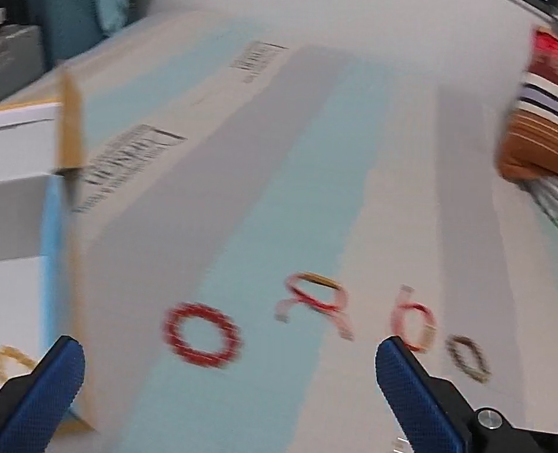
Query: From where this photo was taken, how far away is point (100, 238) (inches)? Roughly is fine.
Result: ~16 in
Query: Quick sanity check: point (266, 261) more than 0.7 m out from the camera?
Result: nope
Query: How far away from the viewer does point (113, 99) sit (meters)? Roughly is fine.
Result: ~0.70 m
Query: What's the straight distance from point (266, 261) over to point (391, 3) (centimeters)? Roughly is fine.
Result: ~99 cm
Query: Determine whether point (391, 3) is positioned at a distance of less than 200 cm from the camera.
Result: yep
